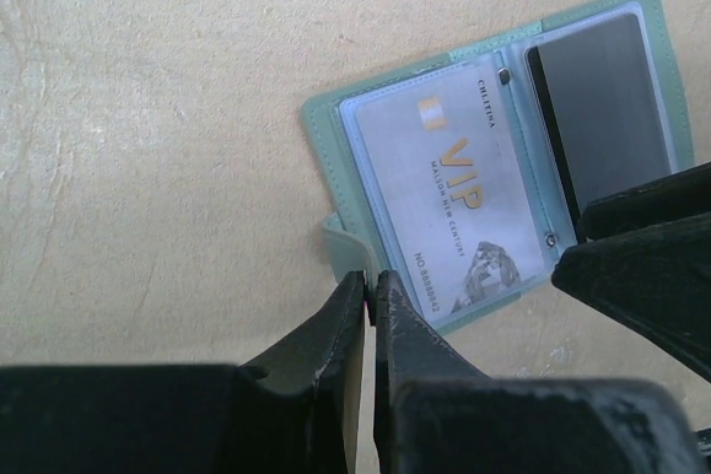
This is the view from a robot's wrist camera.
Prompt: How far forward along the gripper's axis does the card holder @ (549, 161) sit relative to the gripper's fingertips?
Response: approximately 0.062 metres

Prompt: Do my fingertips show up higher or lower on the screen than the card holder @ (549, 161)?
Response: lower

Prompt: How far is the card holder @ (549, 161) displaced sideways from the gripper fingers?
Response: 0.070 metres to the right

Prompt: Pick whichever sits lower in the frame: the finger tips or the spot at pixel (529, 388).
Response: the spot at pixel (529, 388)

